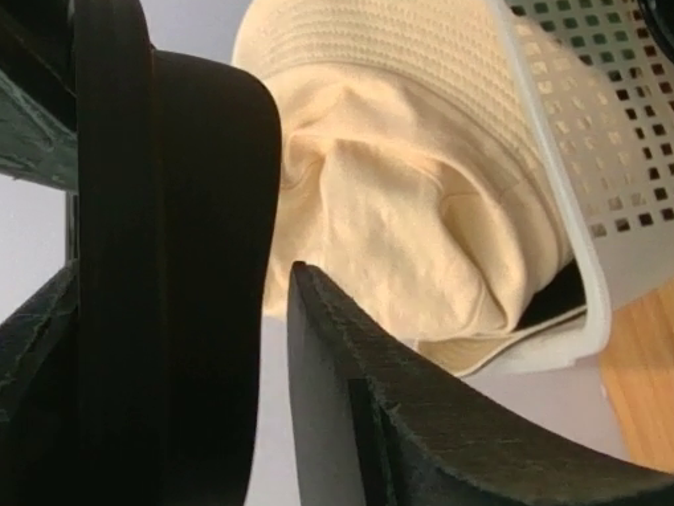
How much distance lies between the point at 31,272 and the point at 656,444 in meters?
0.46

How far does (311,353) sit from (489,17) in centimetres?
36.7

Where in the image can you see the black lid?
[163, 293]

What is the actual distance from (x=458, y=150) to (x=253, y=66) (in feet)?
0.49

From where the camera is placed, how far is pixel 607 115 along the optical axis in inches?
17.47

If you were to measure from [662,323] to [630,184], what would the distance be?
0.569 feet

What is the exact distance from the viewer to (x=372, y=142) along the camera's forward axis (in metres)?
0.47

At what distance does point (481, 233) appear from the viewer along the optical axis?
1.549ft

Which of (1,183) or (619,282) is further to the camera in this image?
(1,183)

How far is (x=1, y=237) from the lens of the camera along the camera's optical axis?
2.043 ft

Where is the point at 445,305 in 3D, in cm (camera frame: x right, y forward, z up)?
(5.6, 48.7, -2.7)

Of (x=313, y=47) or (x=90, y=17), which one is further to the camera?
(x=313, y=47)

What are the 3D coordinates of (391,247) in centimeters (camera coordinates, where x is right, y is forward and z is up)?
(2.7, 47.3, 0.4)

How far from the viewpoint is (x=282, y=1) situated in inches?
19.91

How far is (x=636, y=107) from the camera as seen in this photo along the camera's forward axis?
1.487 ft

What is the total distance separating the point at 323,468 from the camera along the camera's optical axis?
0.11 m

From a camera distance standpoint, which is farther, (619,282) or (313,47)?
(313,47)

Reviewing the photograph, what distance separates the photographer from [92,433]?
0.290 feet
